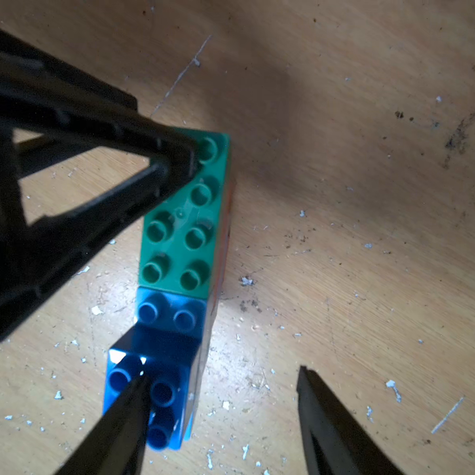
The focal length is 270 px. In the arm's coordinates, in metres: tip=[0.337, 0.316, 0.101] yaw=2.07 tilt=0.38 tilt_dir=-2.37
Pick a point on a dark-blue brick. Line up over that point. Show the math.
Dark-blue brick: at (170, 349)
Going straight down, the gripper lands at: (231, 299)
Gap right in the image ≈ -0.018 m
Gap up in the image ≈ 0.010 m (measured parallel to the ground, though from here the point appears below the landing spot)
Image right, in the arm's axes = (cos(yaw), sin(yaw)) = (cos(2.07), sin(2.07)) = (-0.479, 0.878)
Image up, in the arm's axes = (-sin(yaw), cos(yaw)) = (-0.878, -0.479)
Move = gap right × image right + gap up × image up = -0.018 × (-0.479, 0.878) + 0.010 × (-0.878, -0.479) = (0.000, -0.021) m
New position = tip + move = (0.337, 0.316) + (0.000, -0.021) = (0.337, 0.295) m
Length of the move = √(0.000² + (-0.021)²) = 0.021 m
Lined up to begin with (within 0.02 m)? 0.021 ≥ 0.02, so no
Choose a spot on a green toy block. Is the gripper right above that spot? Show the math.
Green toy block: at (182, 246)
Going straight down, the gripper lands at: (231, 299)
Gap right in the image ≈ -0.016 m
Gap up in the image ≈ 0.045 m
Image right, in the arm's axes = (cos(yaw), sin(yaw)) = (cos(2.07), sin(2.07)) = (-0.479, 0.878)
Image up, in the arm's axes = (-sin(yaw), cos(yaw)) = (-0.878, -0.479)
Move = gap right × image right + gap up × image up = -0.016 × (-0.479, 0.878) + 0.045 × (-0.878, -0.479) = (-0.032, -0.036) m
New position = tip + move = (0.337, 0.316) + (-0.032, -0.036) = (0.305, 0.280) m
Length of the move = √((-0.032)² + (-0.036)²) = 0.048 m
Lined up (within 0.02 m)? 0.048 ≥ 0.02, so no
